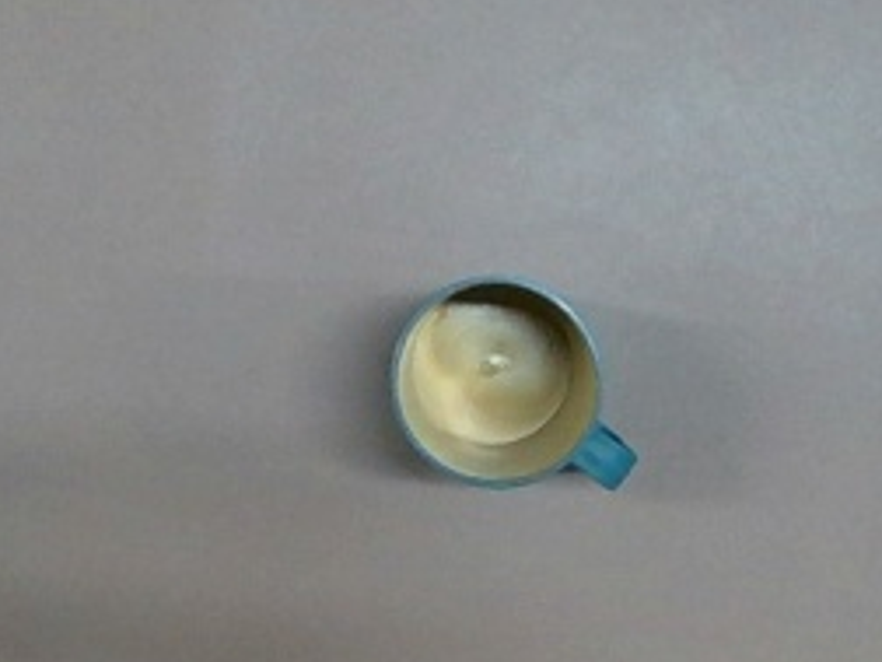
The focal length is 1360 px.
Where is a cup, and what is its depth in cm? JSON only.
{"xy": [498, 366], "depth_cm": 61.9}
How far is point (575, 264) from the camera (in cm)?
61.3
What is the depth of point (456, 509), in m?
0.627
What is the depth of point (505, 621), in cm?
63.4
